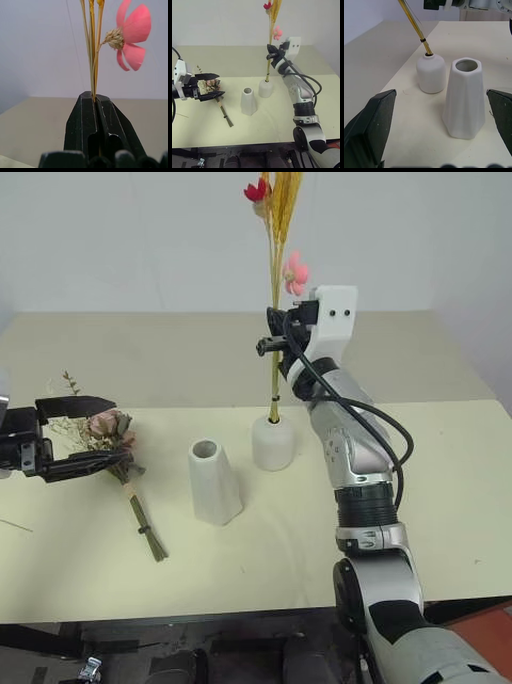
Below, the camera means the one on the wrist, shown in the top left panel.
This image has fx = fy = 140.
From the lens, the surface at (80, 56) is about 24.2 inches away.
The camera sees the surface at (111, 115) at a depth of 2.7 inches.
Measured from the camera, the farther of the surface at (27, 99) and the surface at (94, 88) is the surface at (27, 99).
The image puts the surface at (87, 104) at a depth of 2.9 inches.
